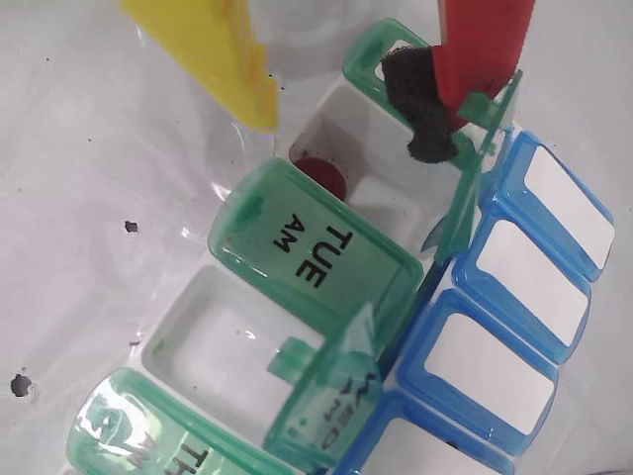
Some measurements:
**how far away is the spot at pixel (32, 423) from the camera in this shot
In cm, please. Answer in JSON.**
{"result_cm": 10.3}

